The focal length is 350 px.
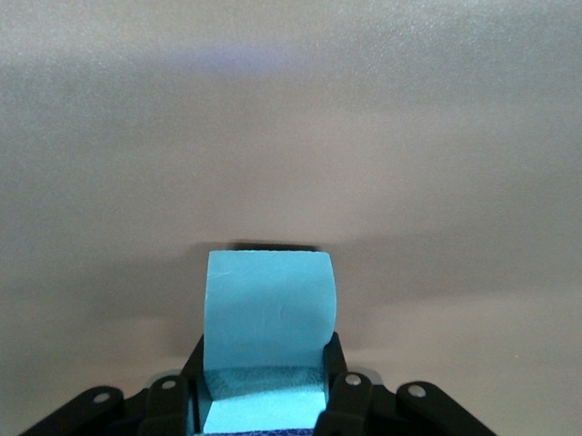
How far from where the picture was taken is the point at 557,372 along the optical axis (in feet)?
0.760

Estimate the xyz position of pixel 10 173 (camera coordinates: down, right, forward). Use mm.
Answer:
(-22, -133, 164)

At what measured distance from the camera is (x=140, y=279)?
0.628 ft

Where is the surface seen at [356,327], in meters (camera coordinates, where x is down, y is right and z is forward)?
(0.065, 0.038, 0.210)

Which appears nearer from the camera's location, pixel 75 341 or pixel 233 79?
pixel 233 79

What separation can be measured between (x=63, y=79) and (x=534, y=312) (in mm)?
275

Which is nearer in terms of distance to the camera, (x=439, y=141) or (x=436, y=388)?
(x=436, y=388)

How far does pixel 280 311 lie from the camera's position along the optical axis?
142mm

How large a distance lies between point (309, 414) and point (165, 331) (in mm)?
106

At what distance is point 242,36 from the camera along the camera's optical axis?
142 millimetres

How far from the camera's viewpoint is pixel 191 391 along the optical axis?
0.386ft

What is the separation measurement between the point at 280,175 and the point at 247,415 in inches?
4.10

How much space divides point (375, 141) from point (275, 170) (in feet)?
0.157

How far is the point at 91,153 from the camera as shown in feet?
0.529

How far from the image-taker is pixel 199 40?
0.467 ft

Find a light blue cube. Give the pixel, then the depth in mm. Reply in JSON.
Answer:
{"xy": [266, 304], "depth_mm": 142}

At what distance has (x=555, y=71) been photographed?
0.151 metres

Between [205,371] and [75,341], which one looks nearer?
[205,371]
